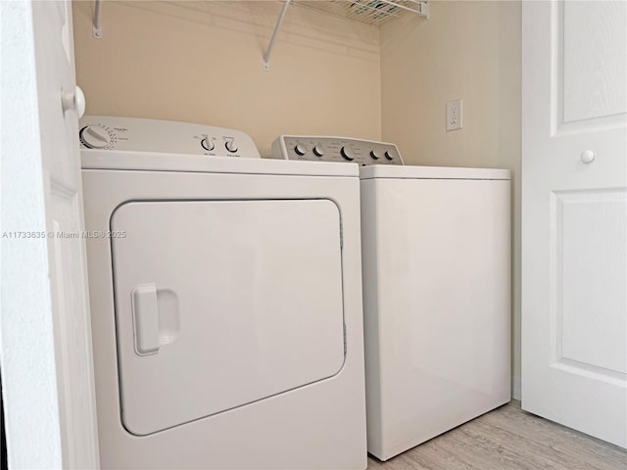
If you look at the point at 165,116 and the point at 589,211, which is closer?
the point at 589,211

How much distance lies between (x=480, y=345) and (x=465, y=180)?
56 cm

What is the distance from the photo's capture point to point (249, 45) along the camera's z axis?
175 cm

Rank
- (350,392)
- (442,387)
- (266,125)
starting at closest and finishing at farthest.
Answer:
(350,392) → (442,387) → (266,125)

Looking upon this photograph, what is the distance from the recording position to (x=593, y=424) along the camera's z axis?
1331 mm

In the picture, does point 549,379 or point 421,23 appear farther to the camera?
point 421,23

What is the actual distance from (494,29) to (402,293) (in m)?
1.08

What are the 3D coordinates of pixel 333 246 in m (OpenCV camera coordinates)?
(0.05, 0.03, 1.14)

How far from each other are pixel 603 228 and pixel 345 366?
86 cm

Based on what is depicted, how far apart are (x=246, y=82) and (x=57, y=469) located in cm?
164

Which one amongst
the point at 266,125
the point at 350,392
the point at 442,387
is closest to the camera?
the point at 350,392

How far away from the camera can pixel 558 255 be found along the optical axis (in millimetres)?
1412

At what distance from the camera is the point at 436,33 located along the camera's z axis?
184 cm

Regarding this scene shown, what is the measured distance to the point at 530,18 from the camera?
144 cm

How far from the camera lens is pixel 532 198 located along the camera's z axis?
147cm

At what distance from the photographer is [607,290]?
1.29 meters

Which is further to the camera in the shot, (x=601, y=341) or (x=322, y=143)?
(x=322, y=143)

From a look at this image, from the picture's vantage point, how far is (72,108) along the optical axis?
0.51 metres

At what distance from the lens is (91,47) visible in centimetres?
144

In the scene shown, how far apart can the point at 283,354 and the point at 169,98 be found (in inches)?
41.4

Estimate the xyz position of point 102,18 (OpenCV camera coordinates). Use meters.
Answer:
(-0.70, -0.72, 1.46)

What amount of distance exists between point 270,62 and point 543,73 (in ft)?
3.33

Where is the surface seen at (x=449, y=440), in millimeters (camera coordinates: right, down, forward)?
(427, 646, 1382)
